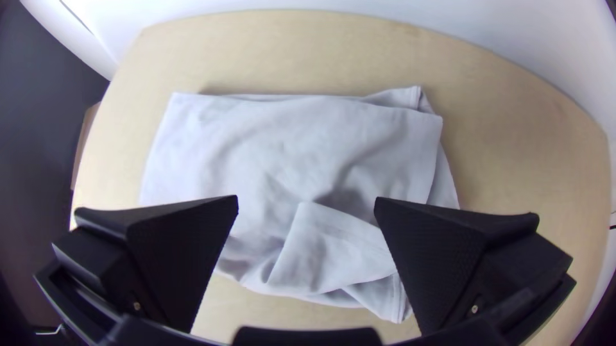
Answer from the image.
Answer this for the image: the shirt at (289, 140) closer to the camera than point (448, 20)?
yes
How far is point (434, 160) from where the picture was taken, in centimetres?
16.6 centimetres
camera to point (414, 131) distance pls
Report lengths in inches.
6.7 inches
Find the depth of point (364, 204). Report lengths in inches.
6.1 inches
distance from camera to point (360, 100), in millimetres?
201 millimetres
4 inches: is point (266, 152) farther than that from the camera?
yes
